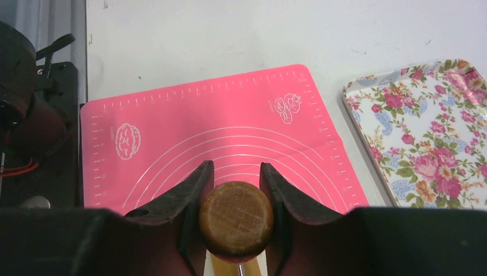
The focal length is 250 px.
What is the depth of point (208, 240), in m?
0.088
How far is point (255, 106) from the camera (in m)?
0.324
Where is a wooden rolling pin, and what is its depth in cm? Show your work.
Position in the image: (235, 211)
Endpoints: (200, 228), (273, 228)
Apparent size = 273 - 200 = 73 px
Actual size ≈ 2.6 cm
Distance = focal length × actual size / apparent size = 250 × 2.6 / 73 = 8.9 cm
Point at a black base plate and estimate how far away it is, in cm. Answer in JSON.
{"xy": [51, 182], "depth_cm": 26.0}
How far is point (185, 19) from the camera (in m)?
0.378
